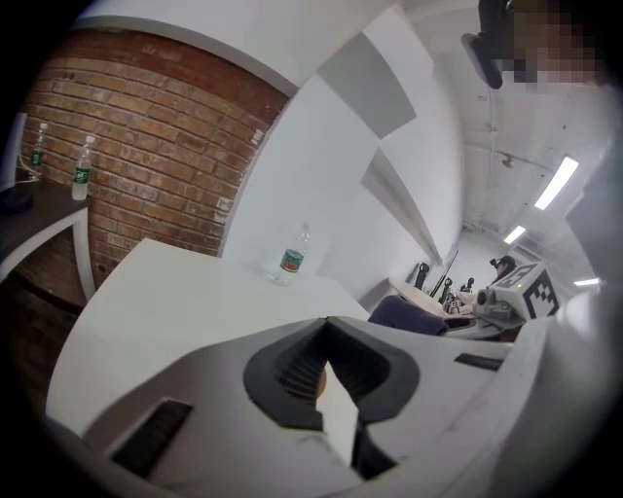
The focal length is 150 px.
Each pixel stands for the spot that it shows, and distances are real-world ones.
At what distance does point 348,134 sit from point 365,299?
1630 millimetres

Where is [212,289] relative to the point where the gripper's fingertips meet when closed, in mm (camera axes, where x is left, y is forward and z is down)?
(267, 196, 54)

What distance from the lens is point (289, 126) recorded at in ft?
1.25

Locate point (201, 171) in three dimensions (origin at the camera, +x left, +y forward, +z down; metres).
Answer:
(0.438, 0.431, -0.279)

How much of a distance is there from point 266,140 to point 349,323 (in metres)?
0.54

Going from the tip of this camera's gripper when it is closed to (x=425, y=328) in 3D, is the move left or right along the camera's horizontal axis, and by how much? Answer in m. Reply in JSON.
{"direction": "right", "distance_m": 0.104}

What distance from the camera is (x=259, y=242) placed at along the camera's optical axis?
0.49 m

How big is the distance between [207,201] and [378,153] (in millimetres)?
851

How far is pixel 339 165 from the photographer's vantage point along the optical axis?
1.730 ft

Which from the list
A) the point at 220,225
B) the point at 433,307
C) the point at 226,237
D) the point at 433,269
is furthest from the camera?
the point at 433,269

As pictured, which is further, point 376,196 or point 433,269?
point 433,269

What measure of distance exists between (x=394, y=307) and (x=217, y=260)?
491 mm

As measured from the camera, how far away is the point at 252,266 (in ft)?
1.65

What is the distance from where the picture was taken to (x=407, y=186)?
0.91 metres

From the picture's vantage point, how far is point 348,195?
2.001 ft

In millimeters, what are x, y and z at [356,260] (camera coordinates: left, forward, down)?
(-317, 1190, 121)

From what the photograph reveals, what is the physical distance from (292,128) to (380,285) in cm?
177.3

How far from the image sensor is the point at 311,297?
0.50 m

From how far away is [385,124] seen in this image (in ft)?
1.60

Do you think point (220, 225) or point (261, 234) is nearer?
point (261, 234)

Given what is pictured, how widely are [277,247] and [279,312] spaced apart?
25.0 centimetres

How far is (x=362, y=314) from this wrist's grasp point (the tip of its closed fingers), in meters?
0.50

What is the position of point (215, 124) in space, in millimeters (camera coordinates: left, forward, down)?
(378, 380, -445)

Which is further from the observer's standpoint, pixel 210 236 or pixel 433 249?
pixel 433 249

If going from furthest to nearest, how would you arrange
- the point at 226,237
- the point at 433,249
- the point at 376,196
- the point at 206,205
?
the point at 433,249 > the point at 376,196 > the point at 206,205 > the point at 226,237

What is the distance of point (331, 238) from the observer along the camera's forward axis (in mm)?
658

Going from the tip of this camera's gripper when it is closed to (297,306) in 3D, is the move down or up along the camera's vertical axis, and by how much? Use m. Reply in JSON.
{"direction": "down", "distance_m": 0.130}
